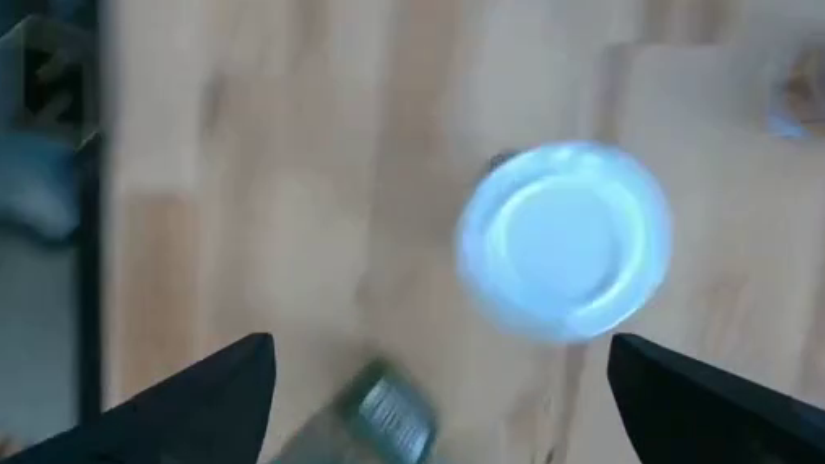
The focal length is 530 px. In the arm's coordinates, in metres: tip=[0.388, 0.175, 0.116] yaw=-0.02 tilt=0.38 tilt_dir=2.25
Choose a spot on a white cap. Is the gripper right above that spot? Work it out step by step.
White cap: at (564, 229)
Where the gripper would land: (489, 288)
Gap right in the picture ≈ 0.023 m
Gap up in the picture ≈ 0.026 m
Picture right, in the arm's axes = (cos(yaw), sin(yaw)) = (cos(-0.02), sin(-0.02)) = (1.000, -0.020)
Picture up, in the arm's axes = (-sin(yaw), cos(yaw)) = (0.020, 1.000)
Move = gap right × picture right + gap up × picture up = 0.023 × (1.000, -0.020) + 0.026 × (0.020, 1.000) = (0.024, 0.026) m
New position = tip + move = (0.388, 0.175) + (0.024, 0.026) = (0.412, 0.201) m
Length of the move = √(0.024² + 0.026²) = 0.035 m
Lined up (within 0.02 m)? 0.035 ≥ 0.02, so no
